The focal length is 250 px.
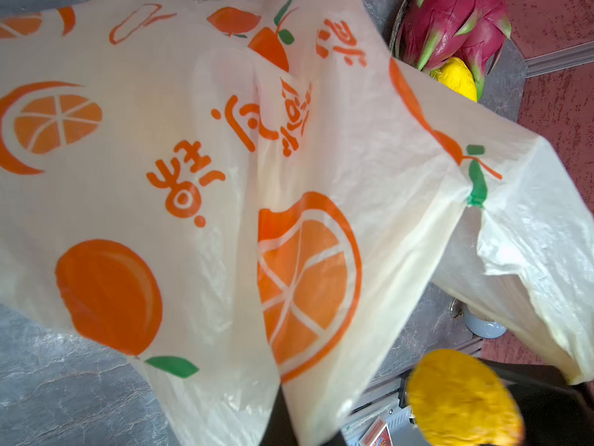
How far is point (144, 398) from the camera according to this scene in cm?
25.3

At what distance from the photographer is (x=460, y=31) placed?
30.5 cm

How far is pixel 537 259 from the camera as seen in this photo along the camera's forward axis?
0.116 metres

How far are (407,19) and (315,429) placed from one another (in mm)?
431

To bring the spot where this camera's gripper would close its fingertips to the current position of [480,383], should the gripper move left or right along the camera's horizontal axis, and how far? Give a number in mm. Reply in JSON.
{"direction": "right", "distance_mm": 123}

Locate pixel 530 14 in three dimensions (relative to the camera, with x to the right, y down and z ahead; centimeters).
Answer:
(51.4, -42.9, 53.4)

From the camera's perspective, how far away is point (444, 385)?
0.173 m

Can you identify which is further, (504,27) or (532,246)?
(504,27)

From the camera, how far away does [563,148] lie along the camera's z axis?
632 millimetres

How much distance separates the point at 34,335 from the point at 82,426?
92mm

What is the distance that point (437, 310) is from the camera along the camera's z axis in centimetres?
56.4

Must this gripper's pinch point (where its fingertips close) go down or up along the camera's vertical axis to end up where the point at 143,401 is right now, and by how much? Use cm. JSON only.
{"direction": "down", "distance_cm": 11.7}

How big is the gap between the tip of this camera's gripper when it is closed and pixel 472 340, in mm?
829

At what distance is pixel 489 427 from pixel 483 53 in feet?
1.517

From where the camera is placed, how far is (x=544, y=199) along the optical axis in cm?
10.7

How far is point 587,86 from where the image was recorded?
0.603 metres

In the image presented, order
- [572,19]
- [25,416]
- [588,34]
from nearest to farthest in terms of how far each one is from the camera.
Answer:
[25,416]
[572,19]
[588,34]

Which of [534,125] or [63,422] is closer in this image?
[63,422]

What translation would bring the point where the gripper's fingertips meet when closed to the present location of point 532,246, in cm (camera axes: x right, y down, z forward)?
(10.5, -4.0, 1.5)

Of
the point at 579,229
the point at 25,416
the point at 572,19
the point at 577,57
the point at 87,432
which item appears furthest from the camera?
the point at 577,57

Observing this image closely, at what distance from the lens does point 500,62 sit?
559 mm

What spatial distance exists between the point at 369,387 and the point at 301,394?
18.73 inches

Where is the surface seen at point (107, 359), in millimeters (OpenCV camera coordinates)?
(-172, 116, 231)

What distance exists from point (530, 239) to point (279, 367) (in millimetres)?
119

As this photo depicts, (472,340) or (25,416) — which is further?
(472,340)

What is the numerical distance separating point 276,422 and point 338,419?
16 millimetres

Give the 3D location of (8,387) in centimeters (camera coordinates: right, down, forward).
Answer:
(-22.3, 12.0, 19.8)
